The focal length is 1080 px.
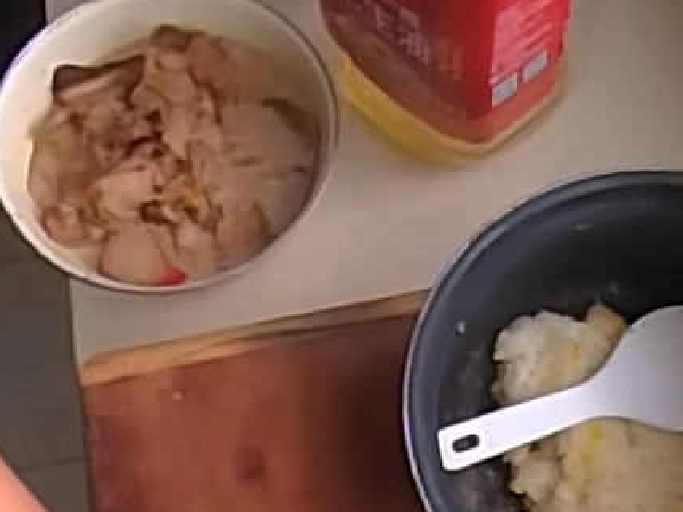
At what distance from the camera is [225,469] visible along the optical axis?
2.069ft

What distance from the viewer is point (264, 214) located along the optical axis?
2.181ft

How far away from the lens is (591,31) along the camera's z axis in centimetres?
85.4

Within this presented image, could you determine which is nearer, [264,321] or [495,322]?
[495,322]

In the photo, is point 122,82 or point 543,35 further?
point 122,82

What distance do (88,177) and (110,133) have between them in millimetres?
30

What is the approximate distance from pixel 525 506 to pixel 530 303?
11.3 cm

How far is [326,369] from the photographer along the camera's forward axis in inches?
25.60

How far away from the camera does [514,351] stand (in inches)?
23.56

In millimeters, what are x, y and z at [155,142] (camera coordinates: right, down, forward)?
(-108, -66, 659)

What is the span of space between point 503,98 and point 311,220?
157 mm

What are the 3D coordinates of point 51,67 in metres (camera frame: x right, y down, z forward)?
(-0.174, -0.114, 0.690)

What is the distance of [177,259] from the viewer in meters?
0.655

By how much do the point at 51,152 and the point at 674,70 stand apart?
1.490 ft

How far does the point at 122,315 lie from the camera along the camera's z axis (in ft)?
2.241

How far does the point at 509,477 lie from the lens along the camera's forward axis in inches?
23.40

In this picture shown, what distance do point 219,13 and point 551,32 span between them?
214mm

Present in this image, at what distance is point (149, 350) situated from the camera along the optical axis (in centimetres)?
66.4

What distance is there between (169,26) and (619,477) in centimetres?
39.2

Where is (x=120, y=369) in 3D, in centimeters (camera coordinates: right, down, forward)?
(-13.0, 6.8, 66.1)
